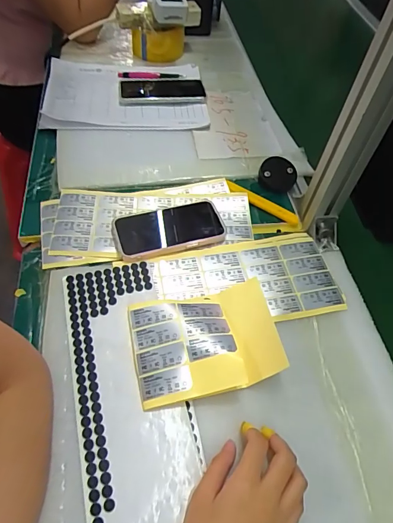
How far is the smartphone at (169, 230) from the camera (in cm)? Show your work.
Edge pixels: (114, 242), (222, 220)
Real size across the view ≈ 15.3 cm
Apparent size = √((222 - 114)² + (242 - 220)²) = 110 px
Focal length ≈ 380 px
Distance from the camera = focal length × real size / apparent size = 380 × 15.3 / 110 = 52.9 cm
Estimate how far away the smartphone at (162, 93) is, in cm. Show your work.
Edge pixels: (119, 92), (205, 91)
Real size across the view ≈ 16.5 cm
Apparent size = √((205 - 119)² + (92 - 91)²) = 86 px
Distance from the camera = focal length × real size / apparent size = 380 × 16.5 / 86 = 72.9 cm
